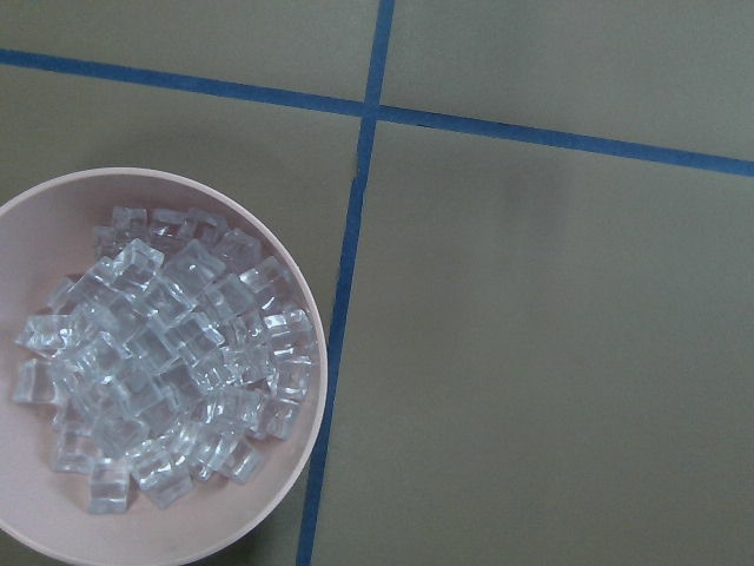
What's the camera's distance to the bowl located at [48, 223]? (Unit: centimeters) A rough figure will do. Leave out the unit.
29
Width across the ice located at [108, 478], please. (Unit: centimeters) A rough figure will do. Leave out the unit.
2
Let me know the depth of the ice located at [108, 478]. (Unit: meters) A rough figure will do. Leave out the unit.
0.31
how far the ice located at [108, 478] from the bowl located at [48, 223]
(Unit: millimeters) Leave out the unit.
148
